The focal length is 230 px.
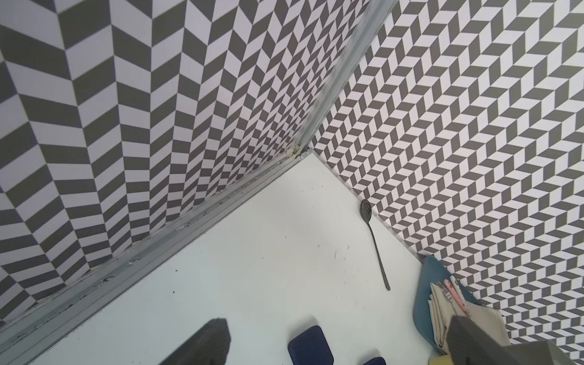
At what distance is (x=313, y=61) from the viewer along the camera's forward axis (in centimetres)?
39.9

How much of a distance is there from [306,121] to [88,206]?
42.4cm

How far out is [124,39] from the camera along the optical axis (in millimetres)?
173

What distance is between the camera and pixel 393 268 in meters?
0.52

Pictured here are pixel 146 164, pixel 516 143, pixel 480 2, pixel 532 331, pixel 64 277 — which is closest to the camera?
pixel 146 164

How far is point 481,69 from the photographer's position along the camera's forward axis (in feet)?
1.19

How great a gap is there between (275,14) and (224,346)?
278 mm

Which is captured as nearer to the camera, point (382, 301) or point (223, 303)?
point (223, 303)

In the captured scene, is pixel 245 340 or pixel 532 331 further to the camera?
pixel 532 331

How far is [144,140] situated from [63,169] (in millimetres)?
58

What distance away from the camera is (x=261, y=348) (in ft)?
1.12

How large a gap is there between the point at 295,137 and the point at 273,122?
6.43 inches

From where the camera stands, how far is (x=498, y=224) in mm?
447

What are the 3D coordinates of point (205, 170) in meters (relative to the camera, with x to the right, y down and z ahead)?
(-0.126, -0.016, 0.379)

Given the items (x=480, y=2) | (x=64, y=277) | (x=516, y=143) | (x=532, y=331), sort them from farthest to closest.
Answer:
(x=532, y=331)
(x=516, y=143)
(x=480, y=2)
(x=64, y=277)

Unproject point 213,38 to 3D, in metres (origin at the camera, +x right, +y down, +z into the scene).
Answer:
(-0.066, -0.118, 0.223)

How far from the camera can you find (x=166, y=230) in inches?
15.49

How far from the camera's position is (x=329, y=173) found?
581 millimetres

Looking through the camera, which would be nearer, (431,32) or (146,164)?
(146,164)

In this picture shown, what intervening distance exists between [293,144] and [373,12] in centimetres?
31.3

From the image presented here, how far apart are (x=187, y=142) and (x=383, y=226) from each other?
1.614 feet

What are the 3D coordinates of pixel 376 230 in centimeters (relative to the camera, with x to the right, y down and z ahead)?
(22.1, 11.6, 57.0)

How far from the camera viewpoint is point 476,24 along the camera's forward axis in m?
0.34
